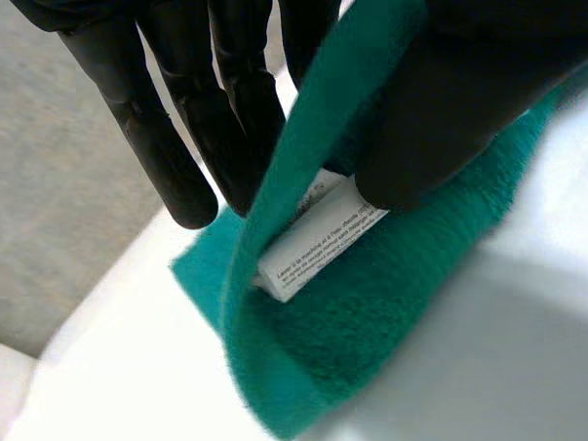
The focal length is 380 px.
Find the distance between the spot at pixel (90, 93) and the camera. Roughly 53.1 centimeters from the viewpoint.
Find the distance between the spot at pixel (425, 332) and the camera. Roughly 13.7 centimeters from the viewpoint.
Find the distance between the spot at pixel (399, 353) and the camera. Roughly 13.8 centimeters from the viewpoint.
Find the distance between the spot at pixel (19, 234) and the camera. Roughly 52.9 centimeters from the viewpoint.
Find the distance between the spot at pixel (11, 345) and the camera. Roughly 55.0 centimeters from the viewpoint.
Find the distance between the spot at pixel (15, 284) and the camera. Roughly 53.8 centimeters from the viewpoint.
